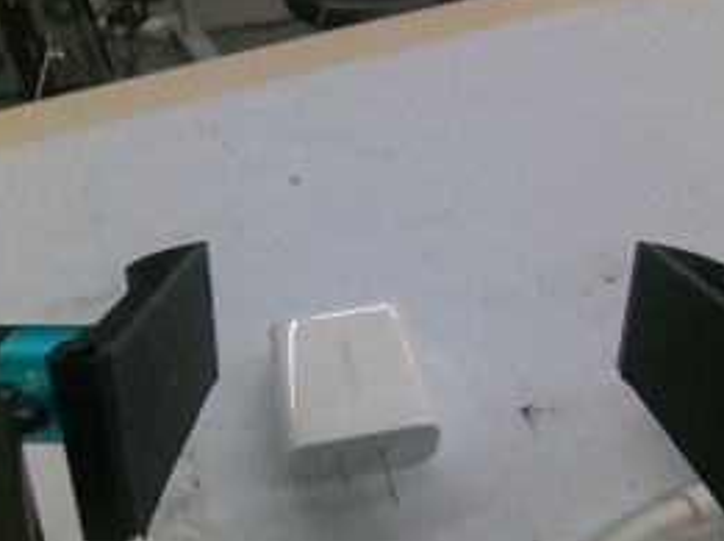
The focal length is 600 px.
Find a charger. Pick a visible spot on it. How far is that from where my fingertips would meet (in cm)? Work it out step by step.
Where the fingertips would meet: pixel (420, 285), depth ≈ 11.2 cm
Charger: pixel (356, 409), depth ≈ 17.7 cm
Ahead = object depth - fingertip depth = 17.7 - 11.2 = 6.5 cm
Right of the fingertips ≈ -1.3 cm
Down from the fingertips ≈ 3.8 cm
Distance = √(ahead² + right² + down²) = √(6.5² + (-1.3)² + 3.8²) = 7.6 cm
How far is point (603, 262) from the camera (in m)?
0.26
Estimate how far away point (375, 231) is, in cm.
27.0
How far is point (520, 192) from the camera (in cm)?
28.7
